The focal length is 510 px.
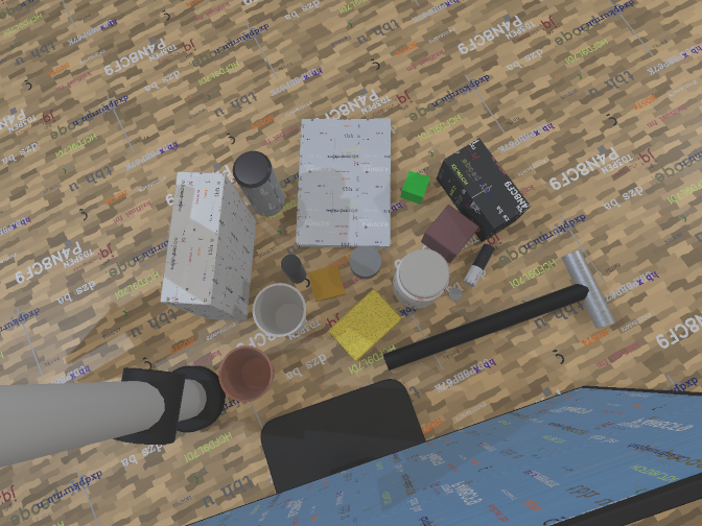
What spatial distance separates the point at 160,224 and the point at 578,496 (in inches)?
27.14

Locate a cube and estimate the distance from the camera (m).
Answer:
[449, 233], 0.731 m

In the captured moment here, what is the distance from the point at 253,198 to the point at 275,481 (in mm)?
396

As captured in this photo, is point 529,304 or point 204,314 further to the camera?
point 529,304

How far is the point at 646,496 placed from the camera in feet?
0.863

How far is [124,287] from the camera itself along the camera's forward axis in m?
0.775

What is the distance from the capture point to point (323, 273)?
2.530 feet

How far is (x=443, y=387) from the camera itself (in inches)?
29.09

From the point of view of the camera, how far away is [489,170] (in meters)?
0.728

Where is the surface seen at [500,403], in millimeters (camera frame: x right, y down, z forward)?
(209, 198, 734)

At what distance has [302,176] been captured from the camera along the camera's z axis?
2.609ft

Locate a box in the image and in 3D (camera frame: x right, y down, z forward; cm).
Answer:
(482, 189), at (18.0, -10.2, 72.2)

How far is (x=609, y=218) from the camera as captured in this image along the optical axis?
2.586ft

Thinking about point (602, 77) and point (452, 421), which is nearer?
point (452, 421)

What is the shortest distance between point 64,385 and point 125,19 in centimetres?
73.5

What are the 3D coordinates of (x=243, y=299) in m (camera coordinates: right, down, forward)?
(-0.157, 0.053, 0.736)

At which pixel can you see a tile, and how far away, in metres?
(326, 283), 0.768 metres

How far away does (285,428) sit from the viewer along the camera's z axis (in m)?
0.719

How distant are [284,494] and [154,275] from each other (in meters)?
0.390

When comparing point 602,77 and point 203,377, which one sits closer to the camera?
point 203,377

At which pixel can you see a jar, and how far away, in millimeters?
[420,279], 664 millimeters
